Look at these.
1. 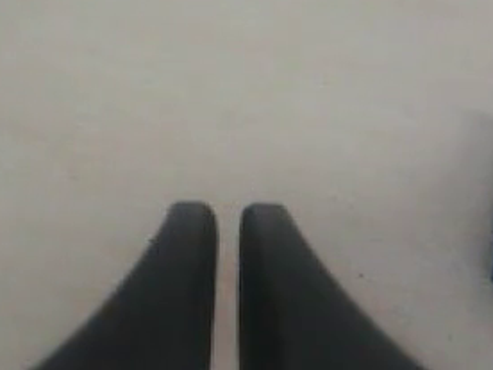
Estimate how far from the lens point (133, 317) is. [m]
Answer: around 0.085m
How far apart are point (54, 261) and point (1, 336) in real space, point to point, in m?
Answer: around 0.040m
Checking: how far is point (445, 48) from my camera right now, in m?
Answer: around 0.561m
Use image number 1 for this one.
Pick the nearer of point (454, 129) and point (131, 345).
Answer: point (131, 345)
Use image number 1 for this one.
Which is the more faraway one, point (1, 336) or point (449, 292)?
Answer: point (449, 292)
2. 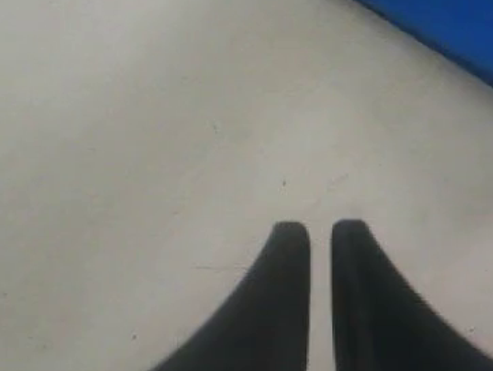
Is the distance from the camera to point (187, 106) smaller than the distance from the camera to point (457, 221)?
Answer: no
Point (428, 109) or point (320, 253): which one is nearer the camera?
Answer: point (320, 253)
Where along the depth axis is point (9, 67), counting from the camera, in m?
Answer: around 0.387m
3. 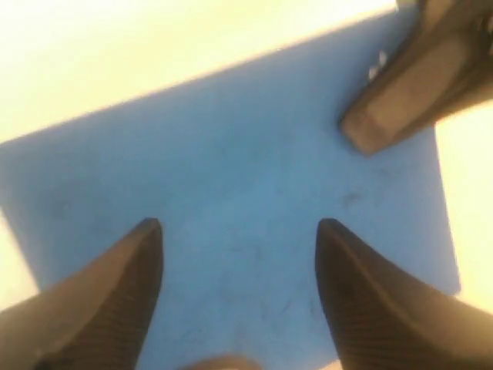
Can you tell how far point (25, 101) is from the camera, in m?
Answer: around 0.242m
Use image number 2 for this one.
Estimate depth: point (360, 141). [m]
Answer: around 0.291m
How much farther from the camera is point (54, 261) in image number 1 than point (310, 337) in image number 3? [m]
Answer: 0.142m
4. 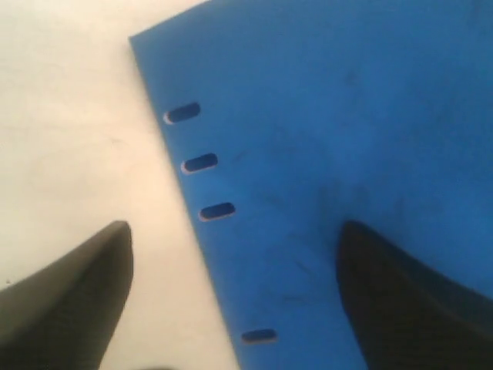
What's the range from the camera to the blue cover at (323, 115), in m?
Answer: around 0.130m
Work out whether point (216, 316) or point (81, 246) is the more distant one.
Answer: point (216, 316)
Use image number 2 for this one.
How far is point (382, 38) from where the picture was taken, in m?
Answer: around 0.301m
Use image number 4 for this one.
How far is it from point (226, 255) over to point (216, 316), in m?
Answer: around 0.025m
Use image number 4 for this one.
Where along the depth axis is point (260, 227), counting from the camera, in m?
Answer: around 0.141m
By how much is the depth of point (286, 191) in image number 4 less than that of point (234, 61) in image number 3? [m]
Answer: 0.129m
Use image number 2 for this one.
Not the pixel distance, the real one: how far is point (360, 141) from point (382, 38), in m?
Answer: around 0.051m
